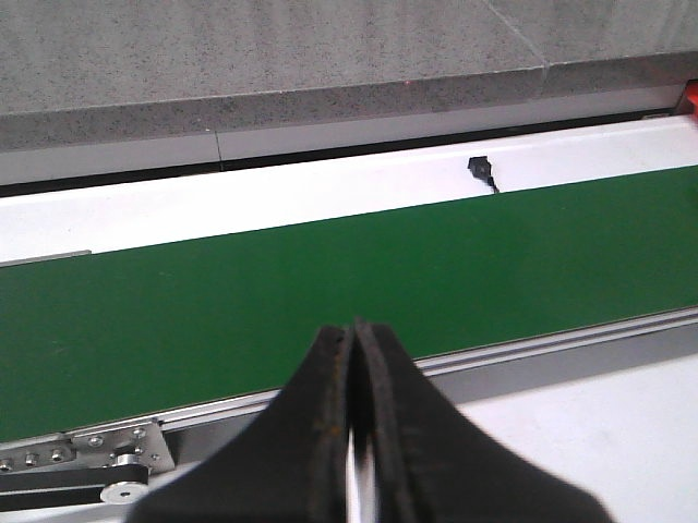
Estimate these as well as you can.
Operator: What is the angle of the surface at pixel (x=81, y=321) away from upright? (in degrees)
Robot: 89
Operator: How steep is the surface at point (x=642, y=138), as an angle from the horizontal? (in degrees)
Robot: 0
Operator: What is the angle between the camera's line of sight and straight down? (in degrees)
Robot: 43
